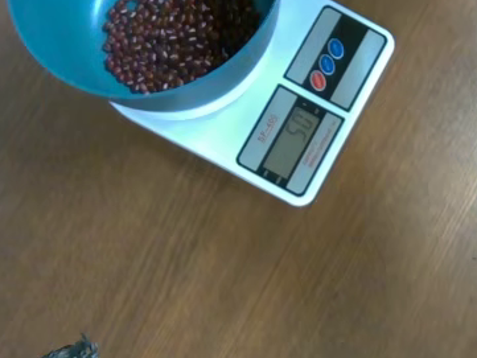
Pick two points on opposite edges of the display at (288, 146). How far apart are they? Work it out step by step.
Real size: about 5.2 cm
Opposite edges: (274, 172), (308, 112)
Size in the image = sqrt((308 - 274)^2 + (172 - 112)^2) = 69 px
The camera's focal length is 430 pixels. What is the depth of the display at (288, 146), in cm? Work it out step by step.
Depth = focal length * real size / size in the image = 430 * 5.2 / 69 = 32.4 cm
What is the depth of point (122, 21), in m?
0.309
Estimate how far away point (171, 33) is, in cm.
30.4
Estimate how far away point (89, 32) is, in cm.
30.3
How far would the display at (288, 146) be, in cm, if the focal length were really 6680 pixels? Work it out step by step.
Depth = focal length * real size / size in the image = 6680 * 5.2 / 69 = 503.4 cm
